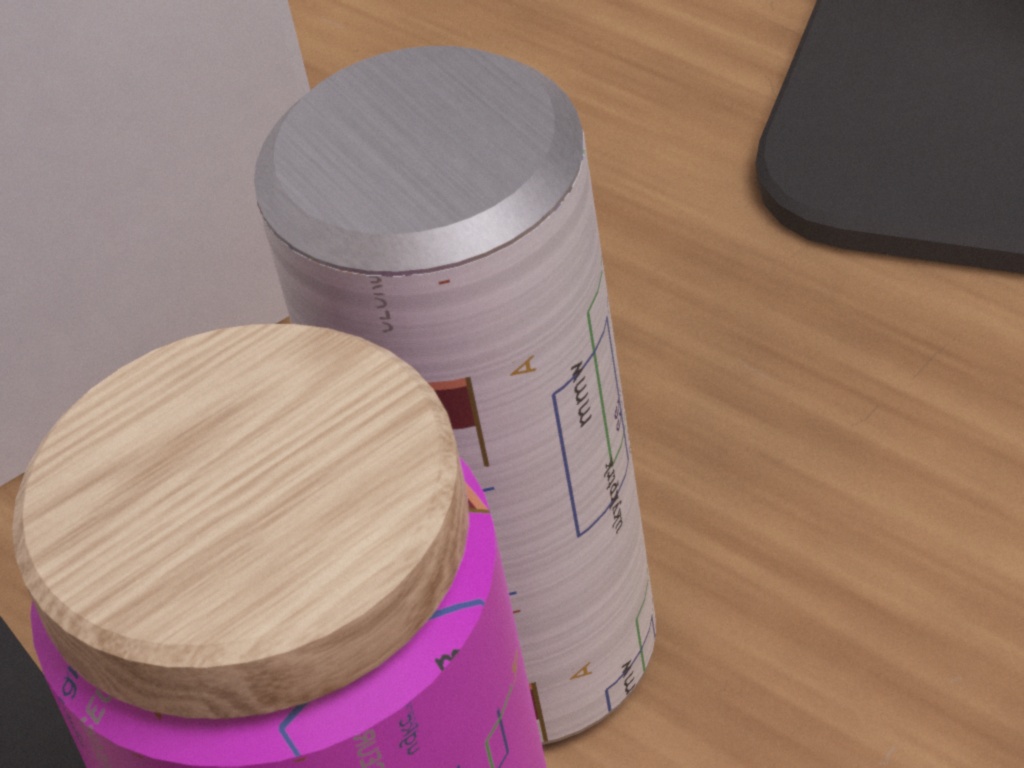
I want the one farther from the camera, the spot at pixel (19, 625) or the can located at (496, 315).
Between the can located at (496, 315) and the spot at pixel (19, 625), the one that lies farther from the camera is the spot at pixel (19, 625).
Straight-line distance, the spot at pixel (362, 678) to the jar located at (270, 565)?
The distance of the spot at pixel (362, 678) from the jar located at (270, 565) is about 2.0 cm.
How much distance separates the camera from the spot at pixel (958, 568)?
The estimated depth of the spot at pixel (958, 568) from the camera is 47.3 cm.
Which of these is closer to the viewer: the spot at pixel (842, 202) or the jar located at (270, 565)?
Looking at the spot at pixel (842, 202) and the jar located at (270, 565), the camera sits closer to the jar located at (270, 565).
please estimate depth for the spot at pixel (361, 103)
Relative to the camera, the spot at pixel (361, 103) sits at a depth of 38.5 cm.
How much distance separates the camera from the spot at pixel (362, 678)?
The spot at pixel (362, 678) lies at roughly 31.2 cm from the camera.
